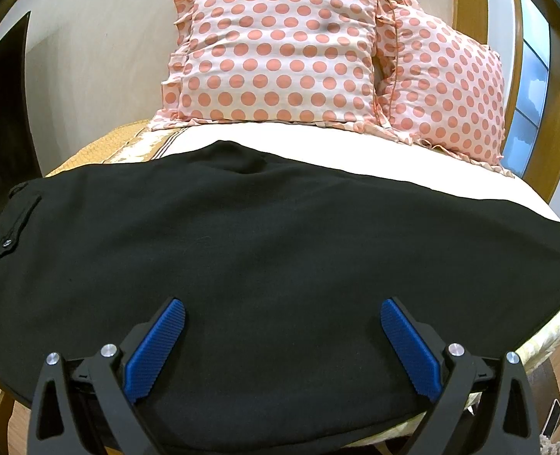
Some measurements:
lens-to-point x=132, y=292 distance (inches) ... 4.1
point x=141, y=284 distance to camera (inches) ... 4.3
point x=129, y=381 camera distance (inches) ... 2.0
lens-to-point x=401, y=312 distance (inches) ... 3.6
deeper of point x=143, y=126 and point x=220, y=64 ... point x=143, y=126
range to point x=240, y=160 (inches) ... 8.4
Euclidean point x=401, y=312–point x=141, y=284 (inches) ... 5.2
